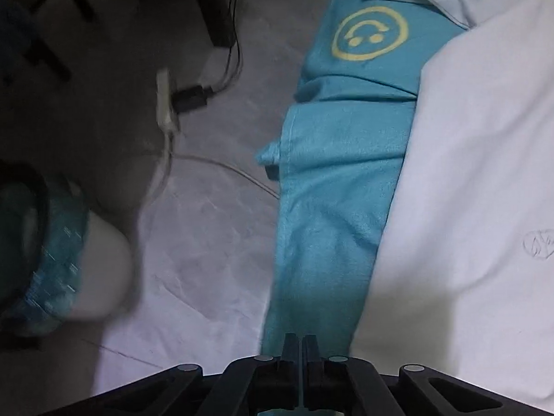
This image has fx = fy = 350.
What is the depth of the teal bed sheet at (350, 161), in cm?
23.7
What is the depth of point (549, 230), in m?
0.198
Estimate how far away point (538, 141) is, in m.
0.205
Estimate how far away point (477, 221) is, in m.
0.205
